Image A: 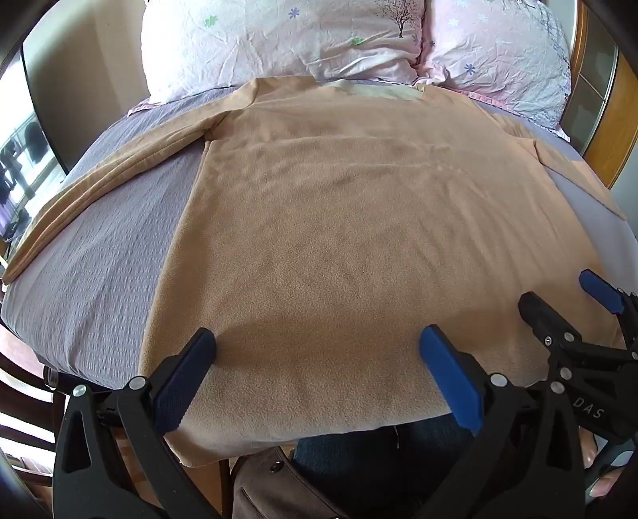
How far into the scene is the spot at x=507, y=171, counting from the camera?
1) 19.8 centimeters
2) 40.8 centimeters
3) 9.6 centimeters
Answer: 1
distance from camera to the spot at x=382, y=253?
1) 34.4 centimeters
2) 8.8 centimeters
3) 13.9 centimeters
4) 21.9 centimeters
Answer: 3
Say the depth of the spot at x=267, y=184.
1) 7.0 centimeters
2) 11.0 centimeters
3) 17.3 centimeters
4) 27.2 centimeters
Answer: 3
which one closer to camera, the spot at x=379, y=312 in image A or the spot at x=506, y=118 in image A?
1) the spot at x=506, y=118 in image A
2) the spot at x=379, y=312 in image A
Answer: 2
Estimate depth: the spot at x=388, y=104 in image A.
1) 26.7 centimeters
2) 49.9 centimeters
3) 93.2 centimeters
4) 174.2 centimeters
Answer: 1
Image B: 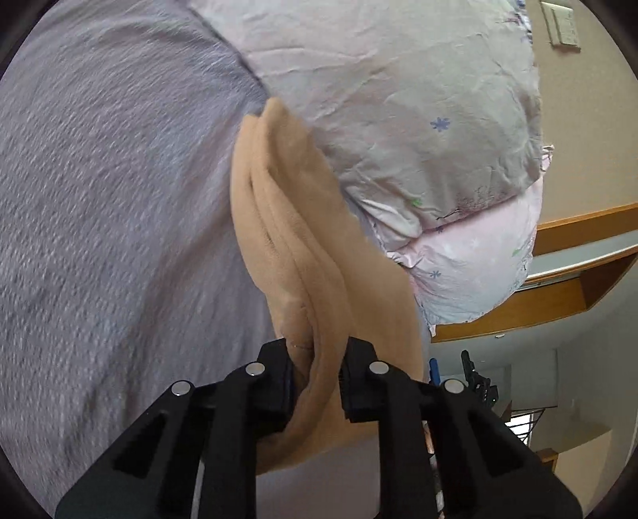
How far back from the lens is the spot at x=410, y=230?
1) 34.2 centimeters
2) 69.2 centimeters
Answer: 1
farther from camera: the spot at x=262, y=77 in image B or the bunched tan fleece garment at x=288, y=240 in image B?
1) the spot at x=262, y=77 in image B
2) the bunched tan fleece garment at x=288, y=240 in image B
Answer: 1
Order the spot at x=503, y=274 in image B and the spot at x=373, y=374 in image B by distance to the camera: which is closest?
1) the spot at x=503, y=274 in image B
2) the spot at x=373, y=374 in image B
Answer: 2
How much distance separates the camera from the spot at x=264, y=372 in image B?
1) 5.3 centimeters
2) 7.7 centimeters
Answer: 2
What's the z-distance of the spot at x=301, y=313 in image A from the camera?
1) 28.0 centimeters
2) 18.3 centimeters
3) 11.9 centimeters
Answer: 3
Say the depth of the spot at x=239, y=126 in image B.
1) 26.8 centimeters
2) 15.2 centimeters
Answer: 2
